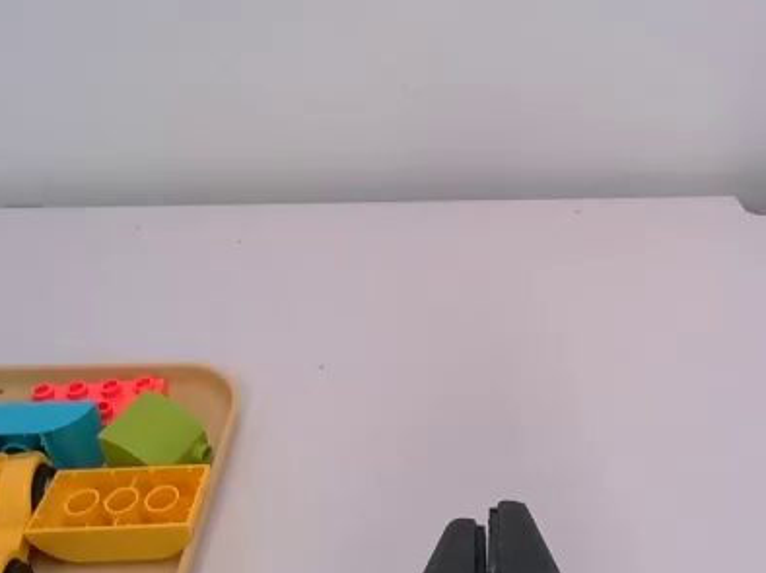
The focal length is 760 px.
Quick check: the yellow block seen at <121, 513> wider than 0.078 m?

no

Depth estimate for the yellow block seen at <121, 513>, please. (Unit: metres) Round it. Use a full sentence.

The yellow block seen at <121, 513> sits 0.30 m from the camera.

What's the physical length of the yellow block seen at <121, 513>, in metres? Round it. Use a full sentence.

The true length of the yellow block seen at <121, 513>, not its pixel size, is 0.06 m.

